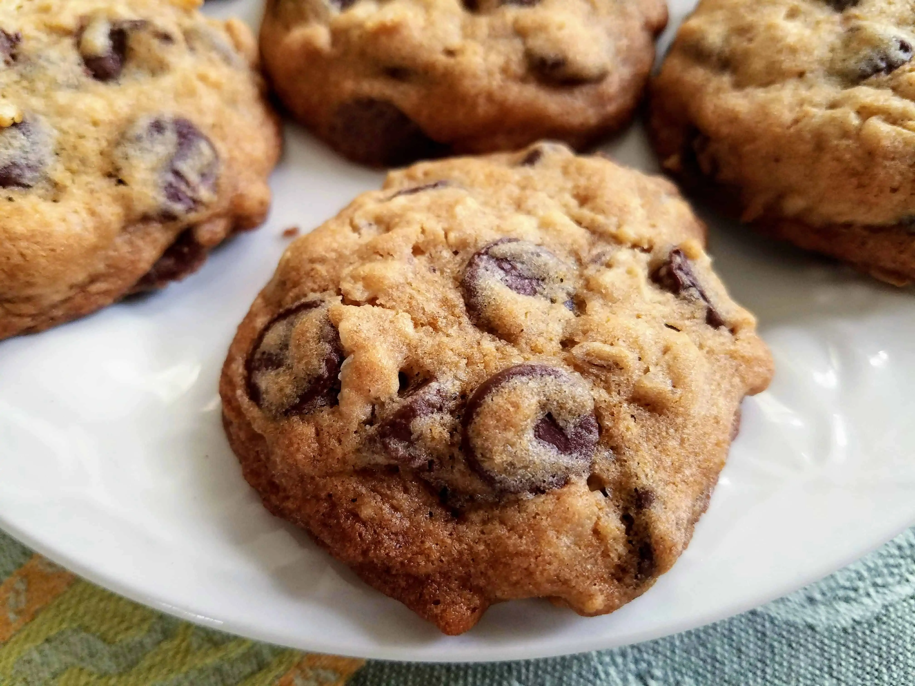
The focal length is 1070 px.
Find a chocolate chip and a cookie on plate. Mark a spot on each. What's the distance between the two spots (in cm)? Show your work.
Chocolate chip: pixel (531, 428), depth ~ 11.7 cm
Cookie on plate: pixel (495, 381), depth ~ 11.9 cm
Gap across the image ~ 0.6 cm
Depth gap = 11.9 - 11.7 = 0.2 cm
Total distance = sqrt(gap across the image**2 + depth gap**2) = sqrt(0.6**2 + 0.2**2) = 0.6 cm
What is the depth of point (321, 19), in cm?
15.4
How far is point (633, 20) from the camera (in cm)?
15.6
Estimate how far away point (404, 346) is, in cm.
12.4
